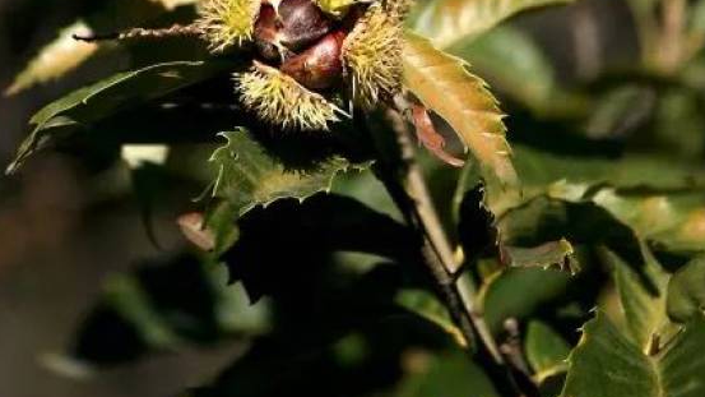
Measured from the camera, the thin twig at (140, 33) is 556 millimeters away.
The real-world distance between the thin twig at (140, 33) and the surface at (581, 174) is approximately 148 millimeters.
In this image, the depth of the surface at (283, 7) is roughly 543 millimeters.
The surface at (369, 240) is at a depth of 598 millimeters.
